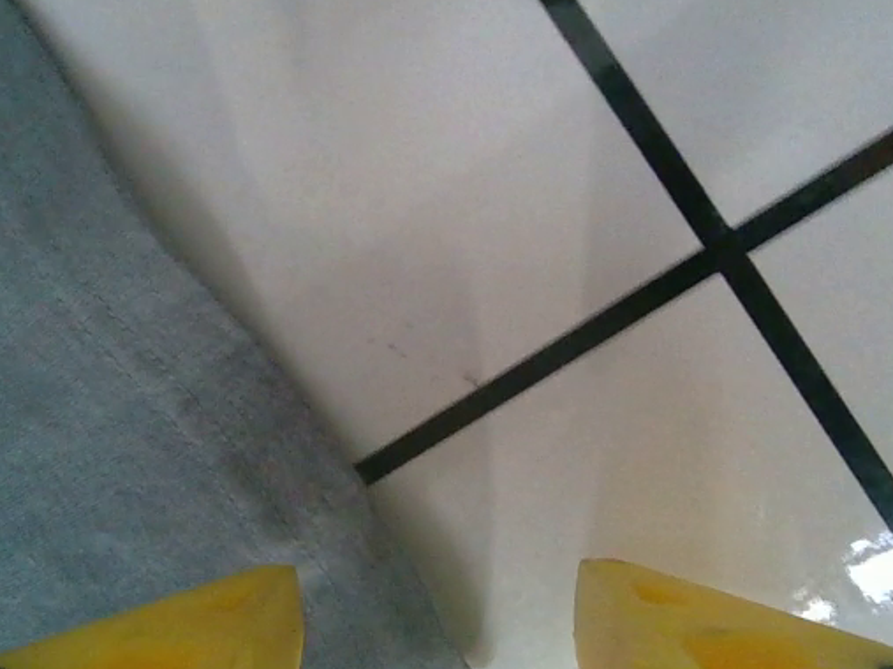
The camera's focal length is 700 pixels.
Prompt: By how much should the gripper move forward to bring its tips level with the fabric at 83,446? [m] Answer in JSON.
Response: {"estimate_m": 0.027}

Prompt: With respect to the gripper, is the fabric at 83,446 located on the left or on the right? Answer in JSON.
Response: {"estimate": "left"}

